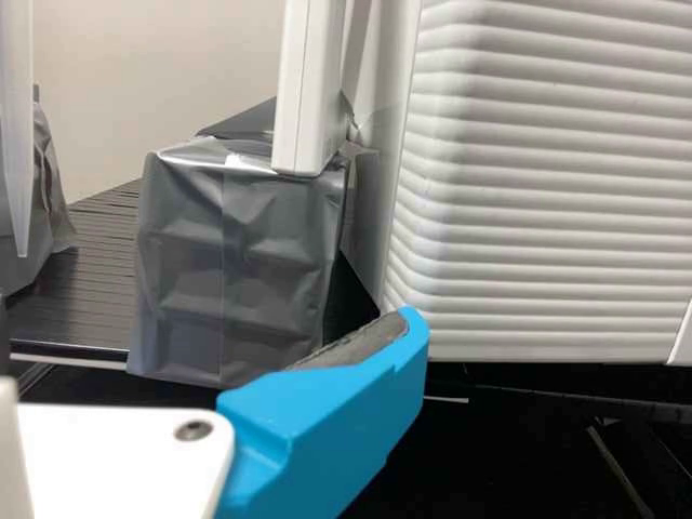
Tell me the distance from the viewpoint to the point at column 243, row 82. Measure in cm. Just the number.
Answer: 67.2
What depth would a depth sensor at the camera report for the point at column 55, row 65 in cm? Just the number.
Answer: 69.8
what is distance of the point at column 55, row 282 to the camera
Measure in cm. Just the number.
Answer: 32.8
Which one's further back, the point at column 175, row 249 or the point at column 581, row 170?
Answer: point at column 175, row 249
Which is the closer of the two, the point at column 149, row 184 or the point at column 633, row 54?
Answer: point at column 633, row 54
